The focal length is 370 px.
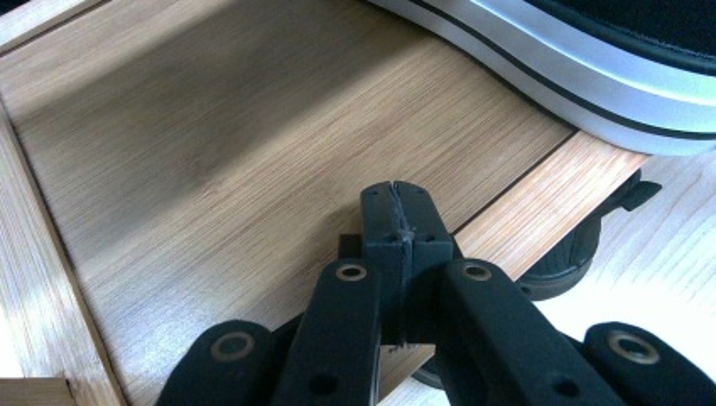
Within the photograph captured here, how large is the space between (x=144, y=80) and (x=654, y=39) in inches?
6.97

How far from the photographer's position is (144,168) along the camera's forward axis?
131 mm

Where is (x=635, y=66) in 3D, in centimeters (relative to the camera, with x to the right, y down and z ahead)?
(7.8, -3.8, 10.2)

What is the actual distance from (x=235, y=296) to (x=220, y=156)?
0.051 metres

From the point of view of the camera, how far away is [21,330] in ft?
0.339

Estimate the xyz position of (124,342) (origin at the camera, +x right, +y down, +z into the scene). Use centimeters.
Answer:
(-6.7, 4.0, 10.4)

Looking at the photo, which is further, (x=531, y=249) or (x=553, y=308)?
(x=553, y=308)

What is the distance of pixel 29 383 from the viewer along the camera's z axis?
87mm

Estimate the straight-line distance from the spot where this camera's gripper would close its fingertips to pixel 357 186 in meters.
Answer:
0.015

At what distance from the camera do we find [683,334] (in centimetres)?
25.6

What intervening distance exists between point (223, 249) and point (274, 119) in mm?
51

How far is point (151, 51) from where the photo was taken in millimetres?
157

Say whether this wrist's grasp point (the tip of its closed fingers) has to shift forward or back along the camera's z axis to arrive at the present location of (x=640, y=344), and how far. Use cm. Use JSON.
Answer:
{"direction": "back", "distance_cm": 5.4}

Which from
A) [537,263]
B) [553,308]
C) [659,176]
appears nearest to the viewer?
[537,263]

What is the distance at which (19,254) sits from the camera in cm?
11.5

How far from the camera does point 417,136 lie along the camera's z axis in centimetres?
12.6

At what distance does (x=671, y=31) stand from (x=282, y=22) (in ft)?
0.443

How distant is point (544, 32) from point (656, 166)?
0.277 m

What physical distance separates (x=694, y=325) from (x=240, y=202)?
320mm

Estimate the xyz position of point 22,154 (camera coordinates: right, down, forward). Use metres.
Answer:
(-0.127, -0.018, 0.137)

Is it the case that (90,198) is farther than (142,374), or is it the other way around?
(90,198)

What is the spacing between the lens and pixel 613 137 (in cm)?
11.3

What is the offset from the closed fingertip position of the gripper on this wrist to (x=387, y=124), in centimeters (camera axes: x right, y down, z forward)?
(0.0, -3.0, 1.8)

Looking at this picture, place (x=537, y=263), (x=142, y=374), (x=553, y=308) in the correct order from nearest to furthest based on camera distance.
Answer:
(x=142, y=374), (x=537, y=263), (x=553, y=308)

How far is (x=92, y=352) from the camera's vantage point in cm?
9.9

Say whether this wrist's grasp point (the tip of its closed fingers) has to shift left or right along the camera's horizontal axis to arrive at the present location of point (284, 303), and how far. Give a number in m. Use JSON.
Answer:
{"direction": "left", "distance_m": 0.031}

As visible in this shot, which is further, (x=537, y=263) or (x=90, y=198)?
(x=537, y=263)
